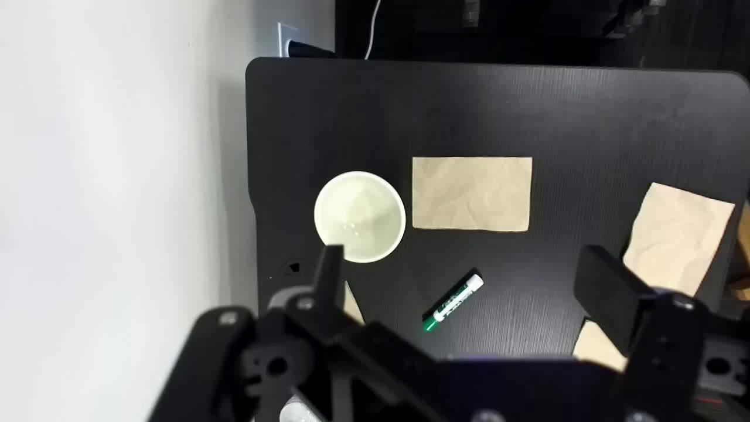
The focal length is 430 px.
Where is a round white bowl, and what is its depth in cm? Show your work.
Position in the image: (357, 206)
Opposite edges: (323, 188), (397, 244)
Size in pixels = √((397 - 323)² + (244 - 188)²) = 93 px
True size ≈ 12.8 cm
Depth = focal length · true size / size in pixels = 430 · 12.8 / 93 = 59.2 cm
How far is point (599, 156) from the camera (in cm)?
58.2
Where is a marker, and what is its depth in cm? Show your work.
Position in the image: (454, 302)
Opposite edges: (423, 328), (480, 278)
Size in pixels = √((480 - 423)² + (328 - 278)²) = 76 px
True size ≈ 12.2 cm
Depth = focal length · true size / size in pixels = 430 · 12.2 / 76 = 69.0 cm
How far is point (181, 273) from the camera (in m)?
0.710
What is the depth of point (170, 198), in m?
0.672
